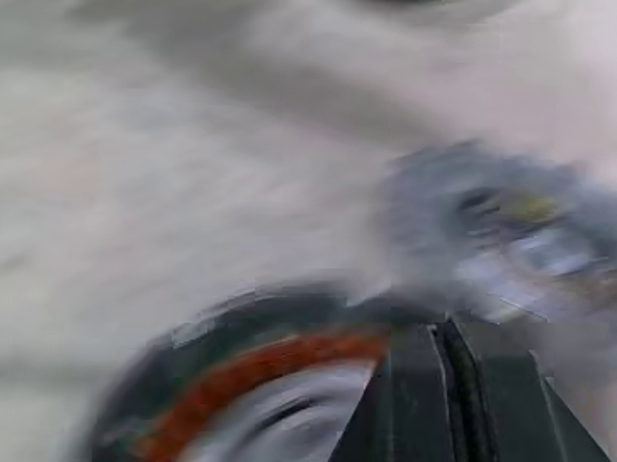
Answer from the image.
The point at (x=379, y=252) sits 16.9 cm from the camera.
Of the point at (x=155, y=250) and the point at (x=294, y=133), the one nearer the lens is the point at (x=155, y=250).
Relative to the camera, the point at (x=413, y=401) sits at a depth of 7.1 cm.
